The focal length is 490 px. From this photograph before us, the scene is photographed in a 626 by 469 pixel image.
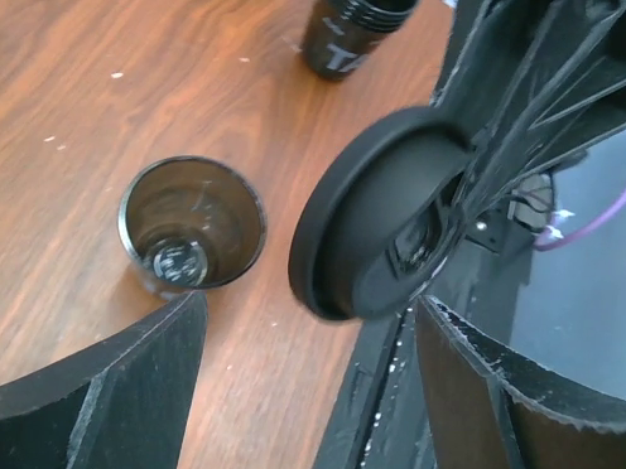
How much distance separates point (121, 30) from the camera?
1.455ft

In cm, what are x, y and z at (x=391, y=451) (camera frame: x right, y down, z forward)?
(6.3, 17.4, 39.4)

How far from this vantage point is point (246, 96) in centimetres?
46.9

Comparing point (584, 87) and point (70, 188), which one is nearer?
point (584, 87)

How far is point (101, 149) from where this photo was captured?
1.304 ft

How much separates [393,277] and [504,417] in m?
0.10

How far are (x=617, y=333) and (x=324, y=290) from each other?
50.5cm

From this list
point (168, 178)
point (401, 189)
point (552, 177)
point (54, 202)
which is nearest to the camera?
point (401, 189)

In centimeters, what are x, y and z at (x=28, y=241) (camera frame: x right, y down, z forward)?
(-20.0, 0.5, 35.3)

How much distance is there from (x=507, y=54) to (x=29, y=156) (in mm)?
345

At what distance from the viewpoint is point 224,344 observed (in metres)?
0.38

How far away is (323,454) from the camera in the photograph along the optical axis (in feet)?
1.23

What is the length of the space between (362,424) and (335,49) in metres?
0.34

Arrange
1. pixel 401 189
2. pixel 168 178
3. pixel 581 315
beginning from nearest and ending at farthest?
1. pixel 401 189
2. pixel 168 178
3. pixel 581 315

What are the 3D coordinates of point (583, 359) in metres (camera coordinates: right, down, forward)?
(0.282, 0.131, 0.499)

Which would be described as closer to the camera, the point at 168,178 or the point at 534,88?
the point at 534,88

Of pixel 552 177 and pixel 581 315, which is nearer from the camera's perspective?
pixel 581 315

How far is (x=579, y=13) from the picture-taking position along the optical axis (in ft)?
0.46

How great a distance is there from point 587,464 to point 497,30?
16.2 cm

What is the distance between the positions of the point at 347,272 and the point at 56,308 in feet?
0.88

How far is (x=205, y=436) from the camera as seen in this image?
0.35 metres

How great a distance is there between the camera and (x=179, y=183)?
33.6 cm

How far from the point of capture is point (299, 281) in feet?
0.55
